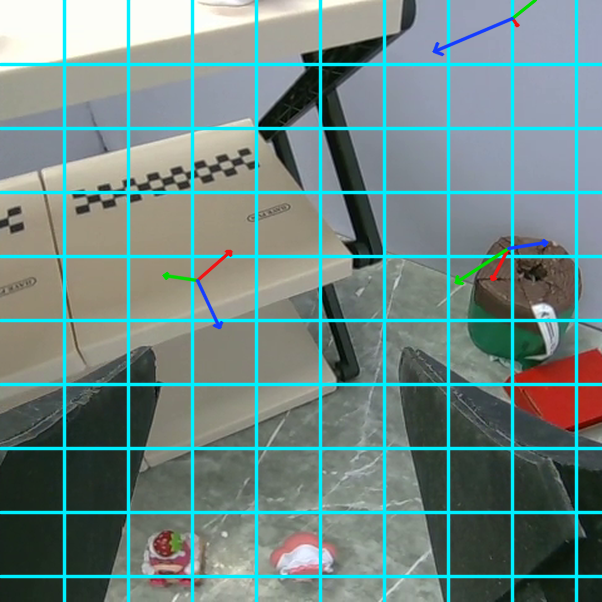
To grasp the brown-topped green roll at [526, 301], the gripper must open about 11.3 cm.
